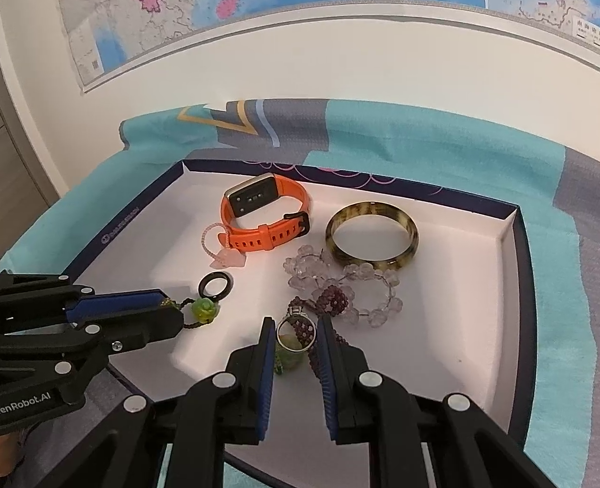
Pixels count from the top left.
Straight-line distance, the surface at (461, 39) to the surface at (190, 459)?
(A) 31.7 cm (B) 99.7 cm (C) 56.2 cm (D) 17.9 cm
(A) 31.7 cm
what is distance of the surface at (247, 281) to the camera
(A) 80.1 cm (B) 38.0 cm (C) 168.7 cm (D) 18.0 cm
(D) 18.0 cm
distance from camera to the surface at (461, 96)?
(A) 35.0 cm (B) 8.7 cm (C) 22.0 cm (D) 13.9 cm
(C) 22.0 cm
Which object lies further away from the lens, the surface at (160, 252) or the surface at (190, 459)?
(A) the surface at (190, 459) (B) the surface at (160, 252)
(B) the surface at (160, 252)
